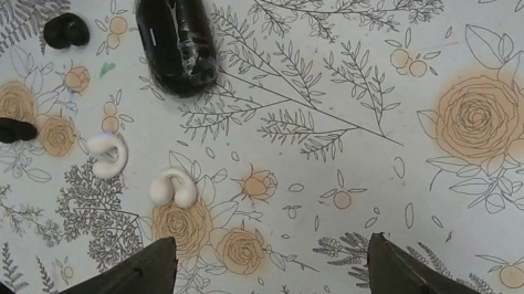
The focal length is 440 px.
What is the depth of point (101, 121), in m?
0.273
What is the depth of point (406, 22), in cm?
21.5
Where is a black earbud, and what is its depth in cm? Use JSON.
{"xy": [65, 31], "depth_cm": 27.0}
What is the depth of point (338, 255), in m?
0.231
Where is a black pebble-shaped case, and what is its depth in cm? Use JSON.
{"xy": [173, 21], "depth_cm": 22.6}
